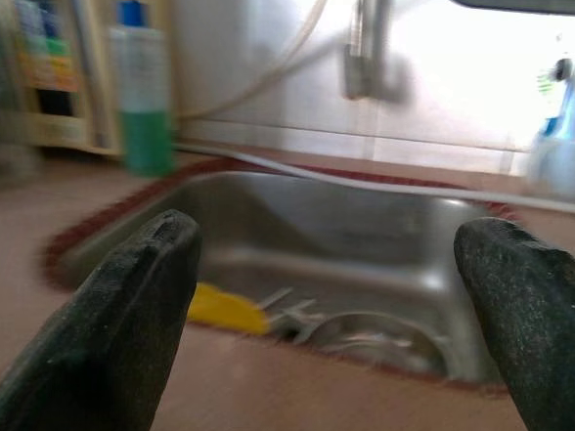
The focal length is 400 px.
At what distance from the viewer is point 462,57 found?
0.52 m

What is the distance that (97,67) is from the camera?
0.46 m

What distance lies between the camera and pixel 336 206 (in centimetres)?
55.0

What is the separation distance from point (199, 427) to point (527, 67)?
0.56 m

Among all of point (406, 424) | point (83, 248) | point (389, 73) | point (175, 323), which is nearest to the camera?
point (175, 323)

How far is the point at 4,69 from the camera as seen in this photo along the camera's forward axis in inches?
16.88

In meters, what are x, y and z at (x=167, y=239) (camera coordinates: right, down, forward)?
(-0.025, 0.005, 0.082)

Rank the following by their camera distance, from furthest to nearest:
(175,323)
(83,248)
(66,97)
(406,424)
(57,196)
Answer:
1. (66,97)
2. (57,196)
3. (83,248)
4. (406,424)
5. (175,323)

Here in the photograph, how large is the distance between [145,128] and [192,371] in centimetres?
34.0

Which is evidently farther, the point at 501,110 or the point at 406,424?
the point at 501,110

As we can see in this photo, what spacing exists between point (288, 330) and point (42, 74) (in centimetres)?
43.9

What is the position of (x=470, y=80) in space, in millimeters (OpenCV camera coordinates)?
(253, -186, 527)

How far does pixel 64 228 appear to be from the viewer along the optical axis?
0.37 meters

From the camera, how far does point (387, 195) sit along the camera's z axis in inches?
20.57

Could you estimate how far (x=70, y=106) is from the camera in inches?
19.39

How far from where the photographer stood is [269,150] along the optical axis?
62.7cm

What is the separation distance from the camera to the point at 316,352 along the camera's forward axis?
235 millimetres

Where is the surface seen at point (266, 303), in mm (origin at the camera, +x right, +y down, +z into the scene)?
(-28, 117, 528)

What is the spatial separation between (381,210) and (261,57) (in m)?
0.29

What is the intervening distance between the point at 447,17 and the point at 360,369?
1.579 feet

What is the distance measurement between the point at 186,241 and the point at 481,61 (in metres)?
0.56
